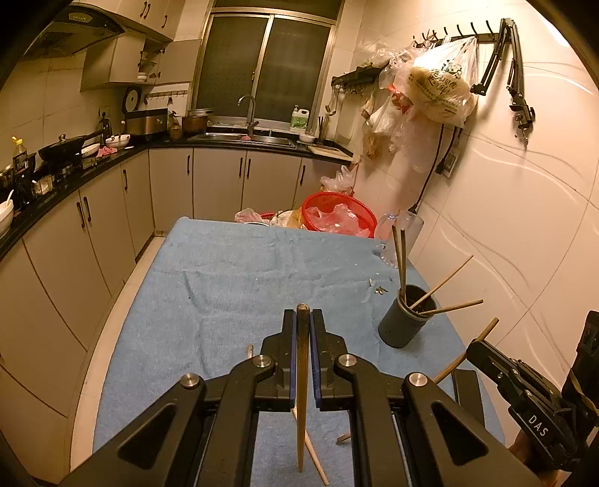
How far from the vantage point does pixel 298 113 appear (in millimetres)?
1697

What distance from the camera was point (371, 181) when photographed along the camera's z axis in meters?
1.171

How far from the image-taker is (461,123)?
0.476 metres

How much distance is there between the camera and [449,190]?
615 millimetres

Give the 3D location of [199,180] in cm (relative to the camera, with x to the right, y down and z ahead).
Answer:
(-69.0, -52.9, 142.1)

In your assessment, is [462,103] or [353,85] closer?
[462,103]

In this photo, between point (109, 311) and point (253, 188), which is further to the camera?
point (253, 188)

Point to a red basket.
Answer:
[338,214]

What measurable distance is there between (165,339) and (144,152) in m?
1.438

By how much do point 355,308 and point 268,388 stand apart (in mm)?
413

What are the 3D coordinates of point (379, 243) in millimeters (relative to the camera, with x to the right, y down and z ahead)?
(258, -44, 712)

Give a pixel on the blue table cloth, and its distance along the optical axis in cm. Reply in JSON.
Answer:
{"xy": [239, 277], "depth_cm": 46.0}

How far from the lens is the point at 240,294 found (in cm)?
42.4

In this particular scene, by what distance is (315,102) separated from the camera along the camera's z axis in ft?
5.545

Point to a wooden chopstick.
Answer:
(301, 390)

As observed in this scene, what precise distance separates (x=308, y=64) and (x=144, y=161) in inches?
61.74

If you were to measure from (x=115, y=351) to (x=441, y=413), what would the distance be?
1.326 feet

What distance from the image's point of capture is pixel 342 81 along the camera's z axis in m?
1.328

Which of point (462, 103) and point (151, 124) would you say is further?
point (151, 124)

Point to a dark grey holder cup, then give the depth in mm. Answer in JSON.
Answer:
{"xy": [405, 317], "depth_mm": 350}

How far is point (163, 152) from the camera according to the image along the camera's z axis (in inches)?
48.92
